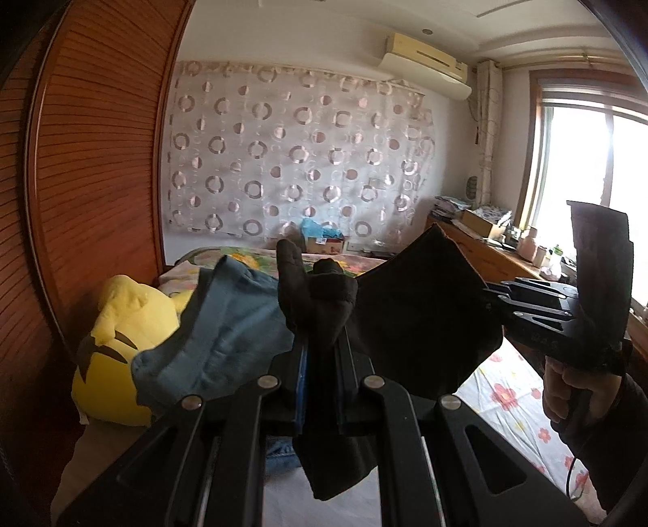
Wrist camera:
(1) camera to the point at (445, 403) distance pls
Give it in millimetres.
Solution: That's 62mm.
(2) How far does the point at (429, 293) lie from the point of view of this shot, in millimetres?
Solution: 190mm from the camera.
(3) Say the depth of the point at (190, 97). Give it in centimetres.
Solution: I'd estimate 137.0cm.
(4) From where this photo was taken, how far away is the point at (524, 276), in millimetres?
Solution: It's roughly 1151mm from the lens.
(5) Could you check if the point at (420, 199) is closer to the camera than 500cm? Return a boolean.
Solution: true
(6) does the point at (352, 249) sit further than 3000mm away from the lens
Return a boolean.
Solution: false
